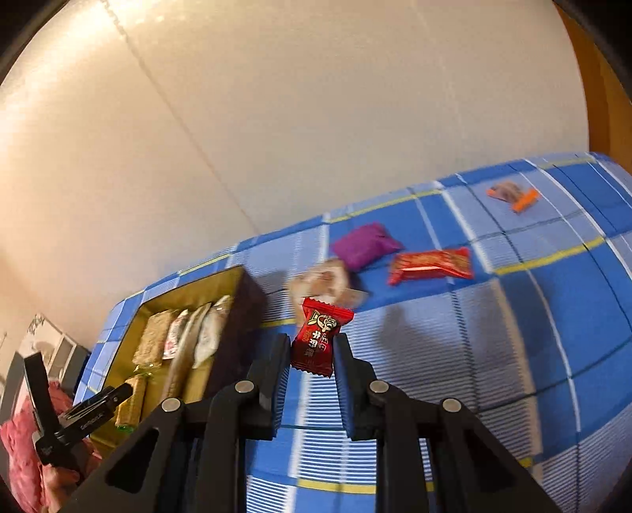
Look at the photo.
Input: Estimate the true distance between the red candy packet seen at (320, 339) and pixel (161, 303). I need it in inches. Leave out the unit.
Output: 14
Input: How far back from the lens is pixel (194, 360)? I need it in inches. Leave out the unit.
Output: 11
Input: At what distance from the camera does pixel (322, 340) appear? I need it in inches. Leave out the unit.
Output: 5
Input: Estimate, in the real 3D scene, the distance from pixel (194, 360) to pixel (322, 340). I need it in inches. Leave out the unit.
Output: 9
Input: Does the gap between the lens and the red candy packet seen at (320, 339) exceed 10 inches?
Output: Nope
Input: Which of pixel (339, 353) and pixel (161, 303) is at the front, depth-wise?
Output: pixel (339, 353)
